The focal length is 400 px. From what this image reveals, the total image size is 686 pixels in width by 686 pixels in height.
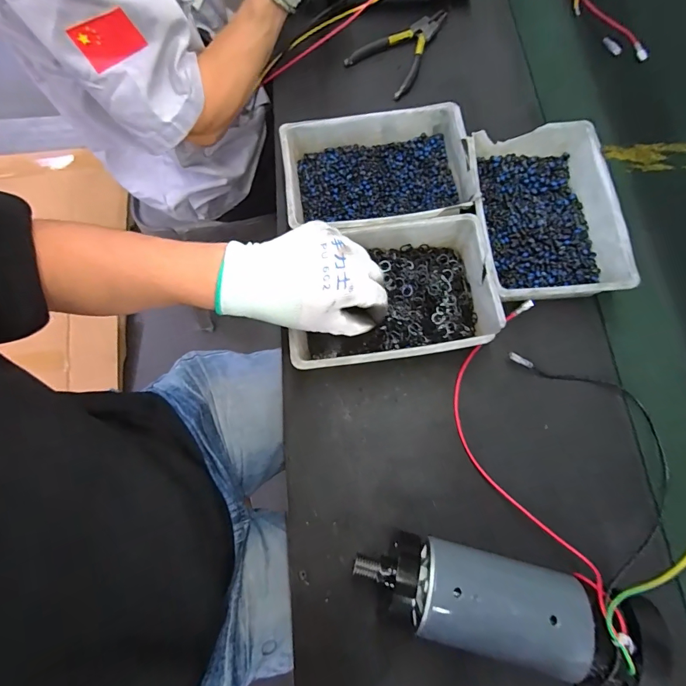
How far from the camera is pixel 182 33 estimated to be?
41.5 cm

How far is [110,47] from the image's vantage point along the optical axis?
0.39 m

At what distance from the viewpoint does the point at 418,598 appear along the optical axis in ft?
1.00

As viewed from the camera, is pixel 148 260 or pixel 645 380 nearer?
pixel 148 260

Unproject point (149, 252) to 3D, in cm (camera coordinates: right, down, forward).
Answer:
(-16.6, -7.8, 34.2)

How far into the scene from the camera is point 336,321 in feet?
1.19

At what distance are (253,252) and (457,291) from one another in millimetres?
219

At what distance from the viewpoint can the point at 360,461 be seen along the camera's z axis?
0.40 meters

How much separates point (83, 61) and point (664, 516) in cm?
70.0

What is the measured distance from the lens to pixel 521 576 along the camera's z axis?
31.6cm

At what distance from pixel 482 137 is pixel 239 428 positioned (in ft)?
1.54

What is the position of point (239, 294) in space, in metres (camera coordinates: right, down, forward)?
(-0.086, -0.040, 0.328)

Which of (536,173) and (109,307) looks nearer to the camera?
(109,307)

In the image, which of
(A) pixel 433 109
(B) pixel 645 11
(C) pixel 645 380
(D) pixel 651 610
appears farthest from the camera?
(B) pixel 645 11

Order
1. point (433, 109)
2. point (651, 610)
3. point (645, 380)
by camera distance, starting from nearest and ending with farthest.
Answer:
1. point (651, 610)
2. point (645, 380)
3. point (433, 109)

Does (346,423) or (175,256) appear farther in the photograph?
(346,423)

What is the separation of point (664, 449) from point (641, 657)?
18.1 cm

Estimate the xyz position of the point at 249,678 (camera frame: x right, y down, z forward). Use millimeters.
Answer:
(-112, 401, 476)

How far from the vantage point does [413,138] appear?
485 mm

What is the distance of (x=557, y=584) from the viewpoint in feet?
1.02

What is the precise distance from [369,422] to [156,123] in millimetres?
411

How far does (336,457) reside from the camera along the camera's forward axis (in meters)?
0.40

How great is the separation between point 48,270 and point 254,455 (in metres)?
0.33
